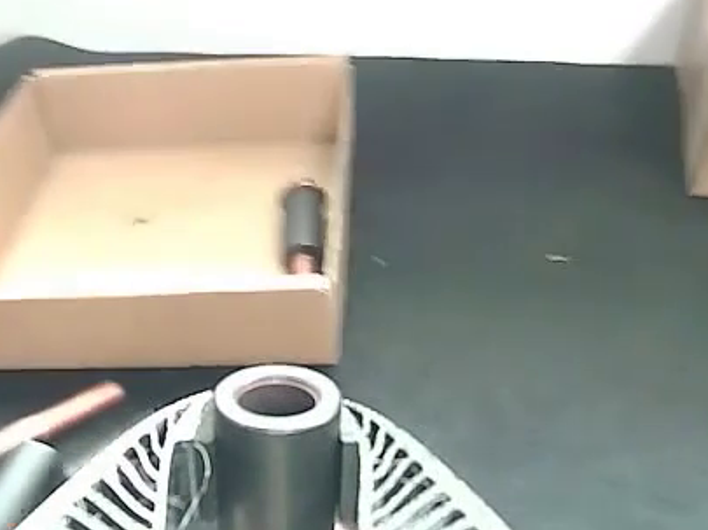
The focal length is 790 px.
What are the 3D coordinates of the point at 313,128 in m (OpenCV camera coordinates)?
(-0.020, -0.067, 0.389)

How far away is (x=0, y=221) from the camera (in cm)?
33.9

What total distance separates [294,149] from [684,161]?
0.580 ft

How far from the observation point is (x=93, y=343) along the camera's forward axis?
0.280 m

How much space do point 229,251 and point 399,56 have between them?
0.177 meters

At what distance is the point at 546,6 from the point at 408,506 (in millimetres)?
370

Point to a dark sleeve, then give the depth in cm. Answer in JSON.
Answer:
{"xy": [275, 495], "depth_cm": 11.6}

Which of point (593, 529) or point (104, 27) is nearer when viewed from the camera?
point (593, 529)

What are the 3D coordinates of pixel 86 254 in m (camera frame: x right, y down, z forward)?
(-0.118, -0.005, 0.342)

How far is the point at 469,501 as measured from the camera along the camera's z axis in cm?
10.1

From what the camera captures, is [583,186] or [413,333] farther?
[583,186]

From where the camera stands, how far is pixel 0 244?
33.8 cm

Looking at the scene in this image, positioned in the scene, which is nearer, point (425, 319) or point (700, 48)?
point (425, 319)

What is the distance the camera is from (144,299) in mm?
265

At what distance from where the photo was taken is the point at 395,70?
1.463 ft

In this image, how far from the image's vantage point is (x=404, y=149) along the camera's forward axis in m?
0.391

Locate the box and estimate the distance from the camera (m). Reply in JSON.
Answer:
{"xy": [128, 326], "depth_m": 0.274}

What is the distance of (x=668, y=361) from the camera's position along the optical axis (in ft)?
0.943

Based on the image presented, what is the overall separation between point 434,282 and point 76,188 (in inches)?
7.11
